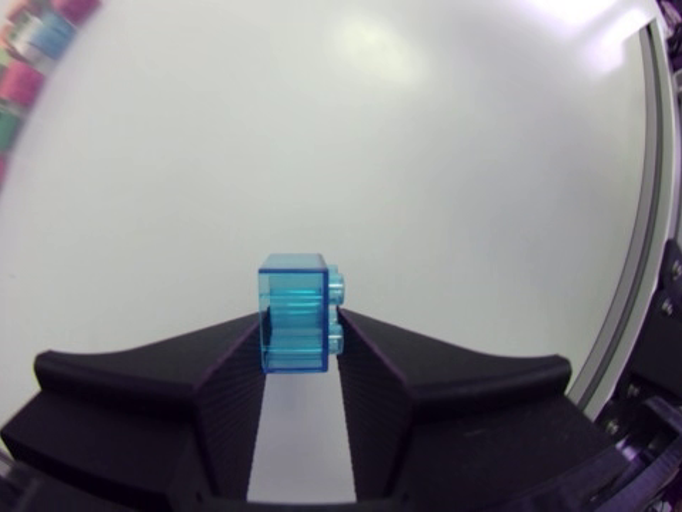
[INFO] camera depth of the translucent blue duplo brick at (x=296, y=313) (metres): 0.098
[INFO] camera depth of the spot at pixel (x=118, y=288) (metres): 0.160
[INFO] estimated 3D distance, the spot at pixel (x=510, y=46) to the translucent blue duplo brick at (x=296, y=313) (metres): 0.223
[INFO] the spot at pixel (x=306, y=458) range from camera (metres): 0.173
